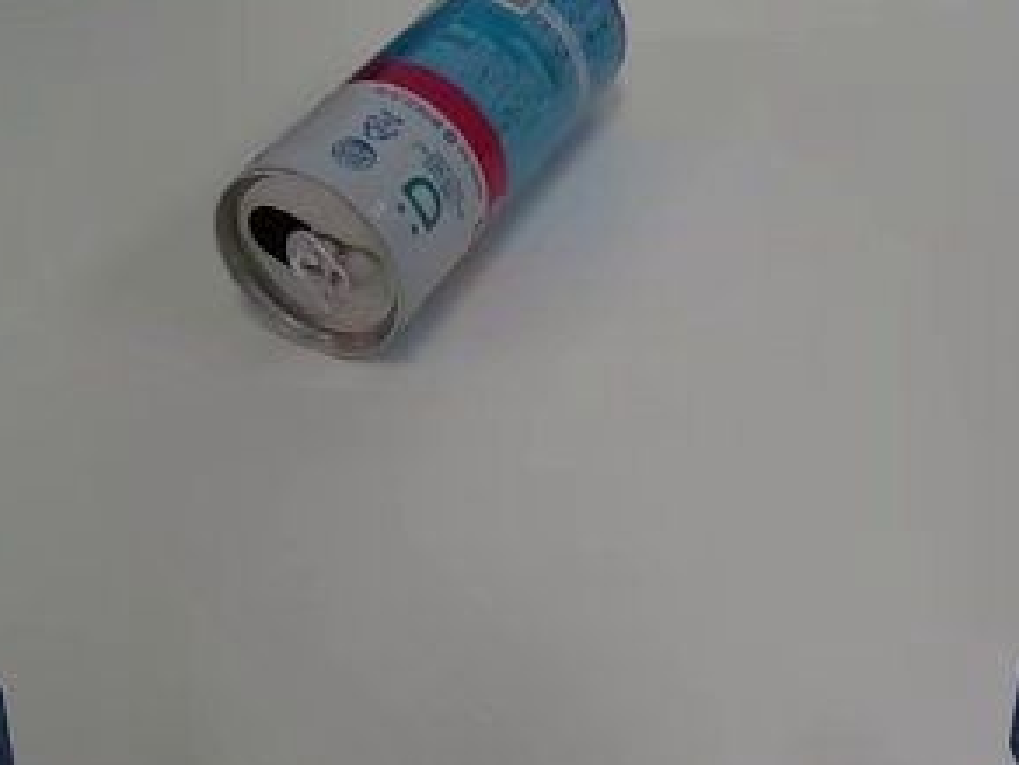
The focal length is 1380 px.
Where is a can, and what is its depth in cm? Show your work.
Pixel: (371, 204)
Opposite edges: (358, 71), (497, 209)
Apparent span = √((497 - 358)² + (209 - 71)²) = 196 px
True span ≈ 4.8 cm
Depth = focal length · true span / apparent span = 1380 · 4.8 / 196 = 33.8 cm
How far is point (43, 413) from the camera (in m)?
0.325
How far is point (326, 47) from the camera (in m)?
0.459
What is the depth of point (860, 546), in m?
0.284
